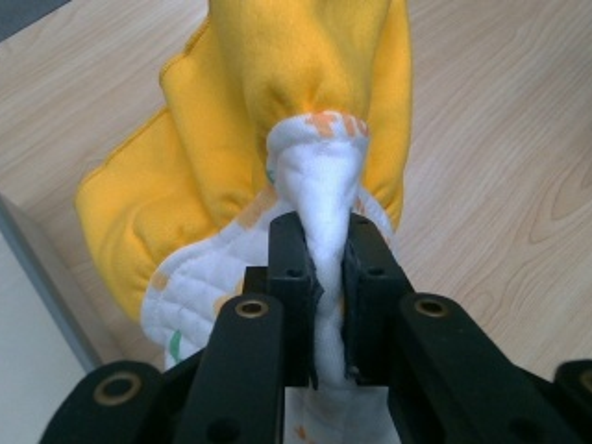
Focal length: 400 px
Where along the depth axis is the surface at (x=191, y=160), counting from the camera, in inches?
Approx. 6.0in

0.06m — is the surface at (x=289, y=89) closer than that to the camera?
No

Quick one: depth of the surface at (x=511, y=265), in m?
Approx. 0.295m

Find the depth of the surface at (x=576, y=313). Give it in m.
Approx. 0.283m

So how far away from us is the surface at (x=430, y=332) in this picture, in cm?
Approx. 6.6cm

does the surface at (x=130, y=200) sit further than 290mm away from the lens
No

